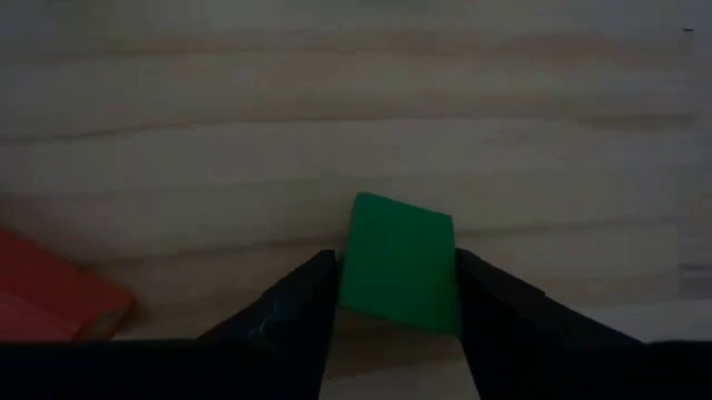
<question>What's the z-distance of point (636, 91) from the camera, in centimetres? Answer in a sentence.</question>
<answer>Point (636, 91) has a depth from the camera of 11 centimeters.</answer>
<question>how far apart point (636, 91) and point (501, 68)
Answer in centimetres. Answer in a sentence.</question>
<answer>The direct distance between point (636, 91) and point (501, 68) works out to 4 centimeters.</answer>
<question>Calculate the distance from point (591, 139) to point (378, 35). Answer in centimetres. Answer in a sentence.</question>
<answer>The 3D distance between point (591, 139) and point (378, 35) comes to 7 centimeters.</answer>
<question>Can you estimate how far point (109, 152) is from point (375, 351), in centimetres? Answer in a sentence.</question>
<answer>A straight line from point (375, 351) to point (109, 152) would be 9 centimeters long.</answer>
<question>I'd like the distance from the camera to point (591, 139). Answer in centimetres. Answer in a sentence.</question>
<answer>Point (591, 139) lies at roughly 11 centimeters from the camera.</answer>
<question>Give me the depth of point (501, 68). Answer in centimetres. Answer in a sentence.</question>
<answer>The z-distance from the camera to point (501, 68) is 11 centimeters.</answer>
<question>What's the z-distance of point (259, 256) from the camera, in centimetres? Answer in a sentence.</question>
<answer>From the viewpoint of this photo, point (259, 256) is 10 centimeters away.</answer>
<question>Say the depth of point (378, 35). Answer in centimetres. Answer in a sentence.</question>
<answer>Measured from the camera, point (378, 35) is 10 centimeters away.</answer>
